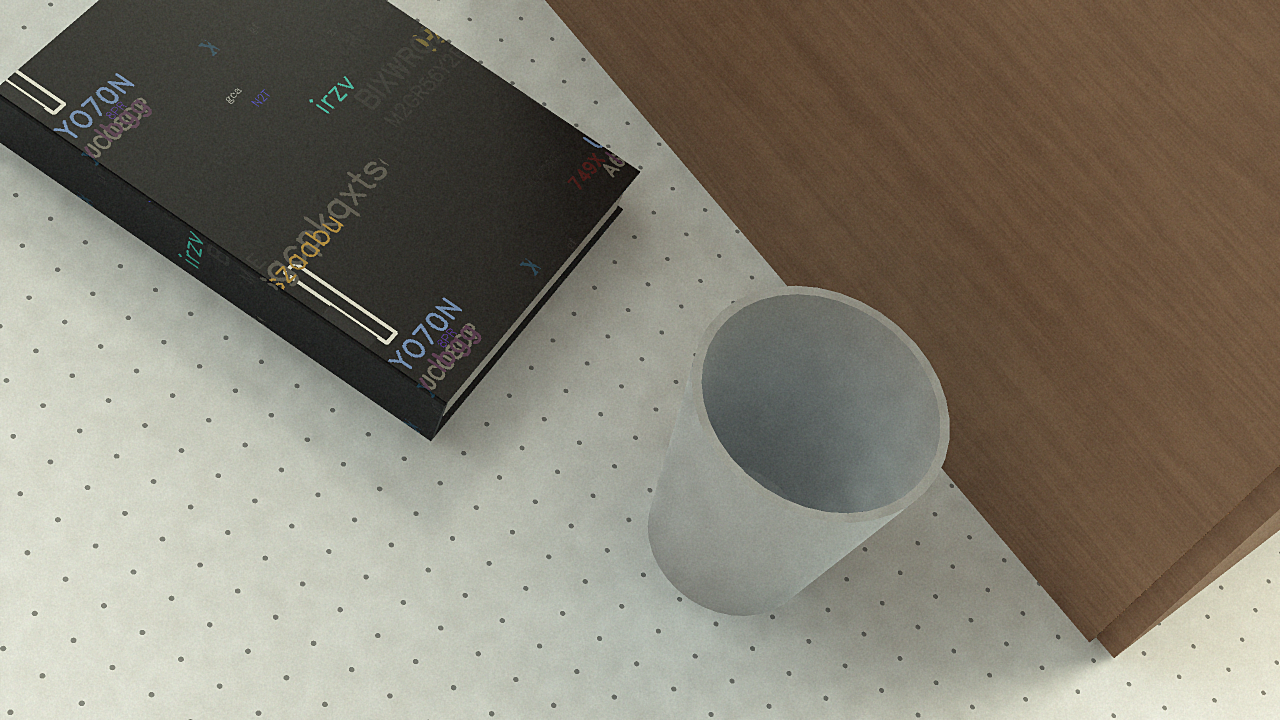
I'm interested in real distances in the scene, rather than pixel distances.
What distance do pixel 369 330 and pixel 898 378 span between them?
165mm

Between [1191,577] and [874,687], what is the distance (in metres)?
0.104

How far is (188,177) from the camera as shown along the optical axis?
0.687 meters

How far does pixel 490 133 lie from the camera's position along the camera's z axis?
28.71 inches

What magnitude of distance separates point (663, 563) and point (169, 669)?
156 millimetres

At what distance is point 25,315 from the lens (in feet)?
2.207

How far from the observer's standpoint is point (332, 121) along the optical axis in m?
0.714

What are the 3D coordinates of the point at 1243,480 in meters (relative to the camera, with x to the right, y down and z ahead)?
(0.175, 0.035, 0.629)

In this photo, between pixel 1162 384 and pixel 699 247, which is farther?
pixel 699 247

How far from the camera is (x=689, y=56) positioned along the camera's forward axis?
745 mm

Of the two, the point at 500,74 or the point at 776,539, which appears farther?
the point at 500,74

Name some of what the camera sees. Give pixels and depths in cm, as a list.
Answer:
- cup (799, 434): 69.2 cm

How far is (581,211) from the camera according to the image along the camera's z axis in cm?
72.2

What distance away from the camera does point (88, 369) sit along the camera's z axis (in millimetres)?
669

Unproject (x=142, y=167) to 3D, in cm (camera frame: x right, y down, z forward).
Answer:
(-15.7, -6.1, 68.5)

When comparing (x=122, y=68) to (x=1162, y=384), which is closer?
(x=1162, y=384)

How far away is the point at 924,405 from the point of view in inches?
25.37

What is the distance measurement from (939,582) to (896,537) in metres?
0.020
